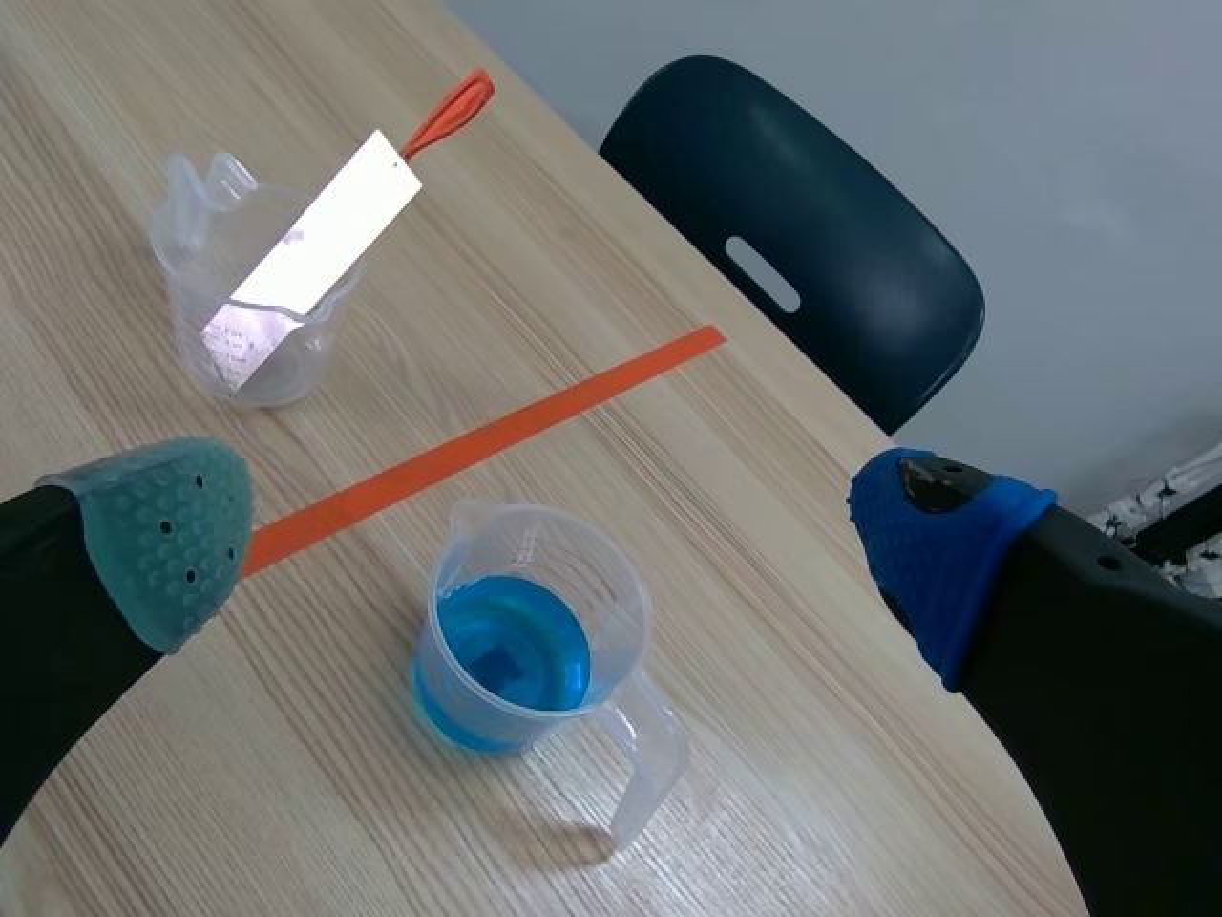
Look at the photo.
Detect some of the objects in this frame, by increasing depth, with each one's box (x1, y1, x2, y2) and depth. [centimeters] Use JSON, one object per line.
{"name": "measuring cup with blue liquid", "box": [412, 502, 687, 848], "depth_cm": 36.3}
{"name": "orange tape strip", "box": [242, 327, 726, 577], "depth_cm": 36.6}
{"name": "clear plastic measuring cup", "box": [149, 153, 361, 407], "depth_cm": 37.4}
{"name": "dark blue chair", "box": [600, 57, 983, 434], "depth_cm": 70.4}

